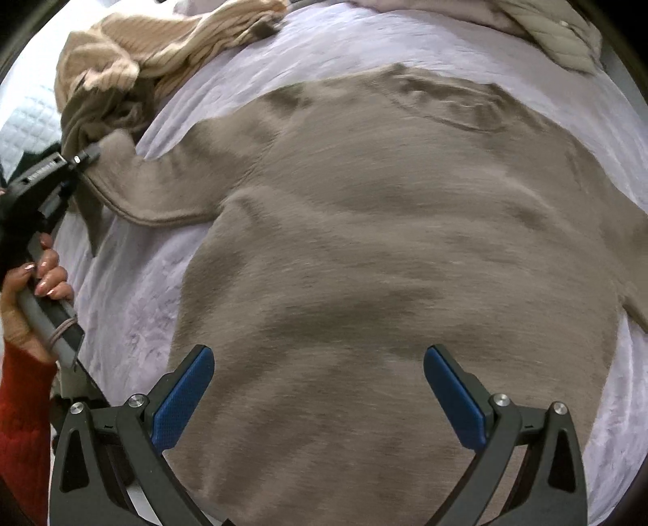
[request] Where in the image do you see a taupe fleece sweater, and how far from the camera (in centimeters)?
[reply] (405, 251), 15 cm
[request] Is a lilac quilted bed cover in the frame?
[reply] yes
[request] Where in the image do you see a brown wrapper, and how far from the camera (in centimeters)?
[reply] not in the image
